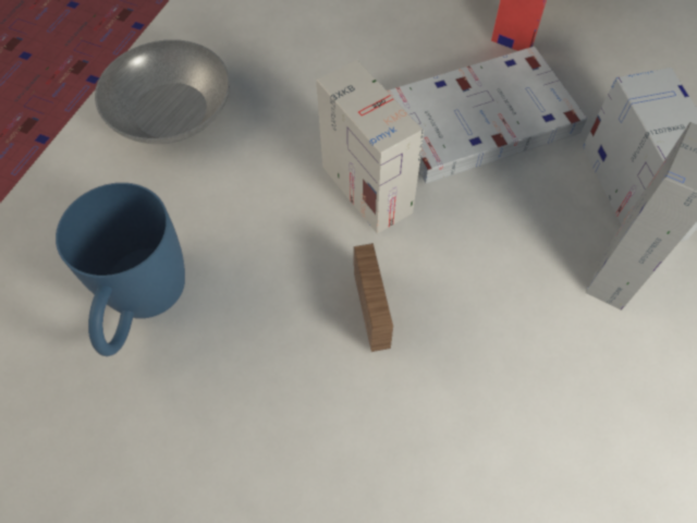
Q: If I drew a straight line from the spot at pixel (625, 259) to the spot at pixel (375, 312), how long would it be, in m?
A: 0.19
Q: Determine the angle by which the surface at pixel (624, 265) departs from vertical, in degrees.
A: 0
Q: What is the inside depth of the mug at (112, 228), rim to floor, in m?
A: 0.08
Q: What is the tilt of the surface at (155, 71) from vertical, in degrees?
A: 49
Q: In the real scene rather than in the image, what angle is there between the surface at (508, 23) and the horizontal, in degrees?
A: 90
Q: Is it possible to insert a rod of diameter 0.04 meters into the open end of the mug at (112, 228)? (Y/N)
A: Y
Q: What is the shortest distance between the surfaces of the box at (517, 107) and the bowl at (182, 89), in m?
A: 0.15
